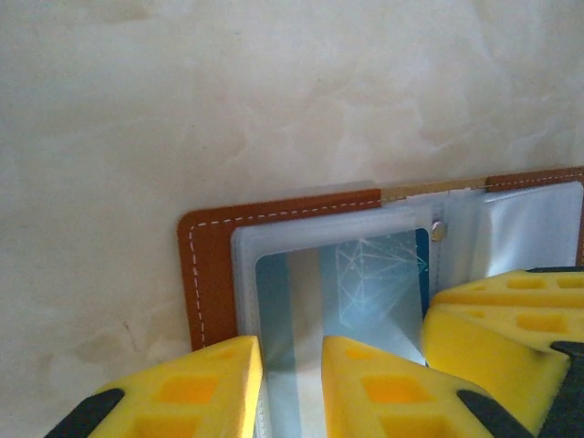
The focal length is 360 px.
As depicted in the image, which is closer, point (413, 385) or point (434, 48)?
point (413, 385)

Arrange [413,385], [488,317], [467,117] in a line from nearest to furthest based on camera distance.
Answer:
[413,385] → [488,317] → [467,117]

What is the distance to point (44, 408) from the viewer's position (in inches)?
3.28

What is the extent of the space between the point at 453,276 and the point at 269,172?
71 mm

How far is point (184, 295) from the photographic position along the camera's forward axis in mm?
91

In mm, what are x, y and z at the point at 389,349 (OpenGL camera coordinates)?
(32, -39, -110)

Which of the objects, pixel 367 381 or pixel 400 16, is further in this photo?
pixel 400 16

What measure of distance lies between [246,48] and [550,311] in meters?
0.099

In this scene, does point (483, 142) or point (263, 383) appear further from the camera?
point (483, 142)

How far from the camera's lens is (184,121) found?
3.26 inches

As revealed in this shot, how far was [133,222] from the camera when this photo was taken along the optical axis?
0.083 metres

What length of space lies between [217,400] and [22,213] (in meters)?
0.055

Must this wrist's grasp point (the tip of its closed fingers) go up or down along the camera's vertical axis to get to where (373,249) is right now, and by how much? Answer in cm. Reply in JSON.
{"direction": "up", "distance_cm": 2.6}

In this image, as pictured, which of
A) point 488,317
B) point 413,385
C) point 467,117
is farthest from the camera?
point 467,117

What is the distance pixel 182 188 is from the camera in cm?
8.6

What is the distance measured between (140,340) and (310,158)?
64 mm

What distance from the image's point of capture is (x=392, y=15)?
0.098 metres

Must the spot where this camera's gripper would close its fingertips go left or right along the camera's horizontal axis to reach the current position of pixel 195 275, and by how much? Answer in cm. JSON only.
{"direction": "left", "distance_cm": 2.3}

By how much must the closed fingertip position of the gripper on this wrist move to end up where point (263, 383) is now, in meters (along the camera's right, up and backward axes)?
(-0.007, -0.010, -0.005)

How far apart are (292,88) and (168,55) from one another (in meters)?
0.030

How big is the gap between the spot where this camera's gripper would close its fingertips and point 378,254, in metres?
0.037

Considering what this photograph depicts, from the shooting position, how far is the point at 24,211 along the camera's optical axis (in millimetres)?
74

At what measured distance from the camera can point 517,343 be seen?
0.078m

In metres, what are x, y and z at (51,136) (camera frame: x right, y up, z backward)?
(-0.048, 0.018, -0.073)

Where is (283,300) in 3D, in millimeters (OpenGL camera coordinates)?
(-1, -21, -96)

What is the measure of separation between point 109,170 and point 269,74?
44mm

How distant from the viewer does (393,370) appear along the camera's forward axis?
0.071 meters
